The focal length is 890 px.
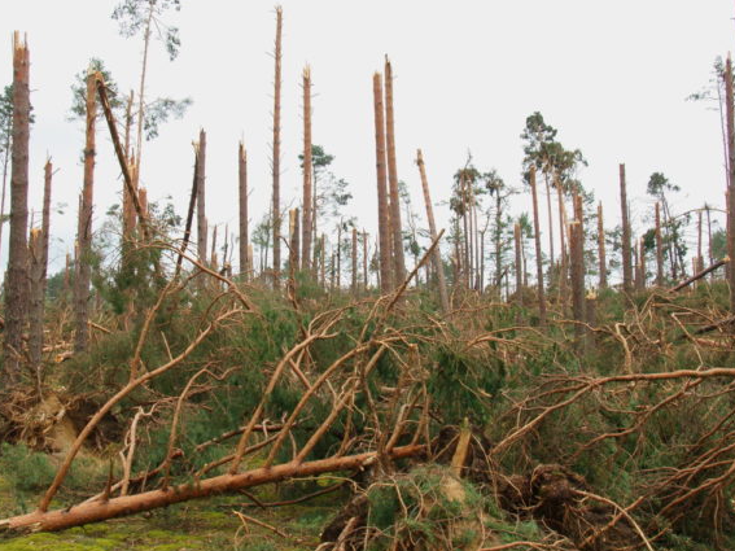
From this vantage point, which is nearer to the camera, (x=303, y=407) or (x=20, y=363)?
(x=303, y=407)

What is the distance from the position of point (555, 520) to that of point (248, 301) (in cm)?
358

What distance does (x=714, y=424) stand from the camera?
669cm

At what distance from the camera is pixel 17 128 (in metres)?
10.5

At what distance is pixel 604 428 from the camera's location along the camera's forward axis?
21.5 ft

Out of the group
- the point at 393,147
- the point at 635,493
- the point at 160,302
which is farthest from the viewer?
the point at 393,147

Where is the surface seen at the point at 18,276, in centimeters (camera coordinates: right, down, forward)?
(-424, 2, 1067)

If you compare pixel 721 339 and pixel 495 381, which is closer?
pixel 495 381

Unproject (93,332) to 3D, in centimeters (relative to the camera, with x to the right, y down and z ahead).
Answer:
(-432, 90, 1393)

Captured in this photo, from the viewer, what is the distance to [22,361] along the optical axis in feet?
33.0

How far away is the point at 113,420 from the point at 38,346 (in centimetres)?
334

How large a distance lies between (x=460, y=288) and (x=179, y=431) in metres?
12.0

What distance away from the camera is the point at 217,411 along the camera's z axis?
7.51 meters

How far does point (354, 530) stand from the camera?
4840 millimetres

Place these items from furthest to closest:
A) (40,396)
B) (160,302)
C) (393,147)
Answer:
(393,147) > (40,396) > (160,302)

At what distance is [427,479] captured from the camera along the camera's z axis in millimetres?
4607

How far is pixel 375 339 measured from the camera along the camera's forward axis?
6548 mm

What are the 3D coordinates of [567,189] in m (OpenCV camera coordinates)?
(7.69, -3.31, 34.71)

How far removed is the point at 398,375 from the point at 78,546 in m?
2.57

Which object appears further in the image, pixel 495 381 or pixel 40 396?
pixel 40 396

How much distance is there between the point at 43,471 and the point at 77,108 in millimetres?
14329

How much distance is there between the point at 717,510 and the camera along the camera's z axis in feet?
19.5

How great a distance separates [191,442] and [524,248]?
35.4 metres
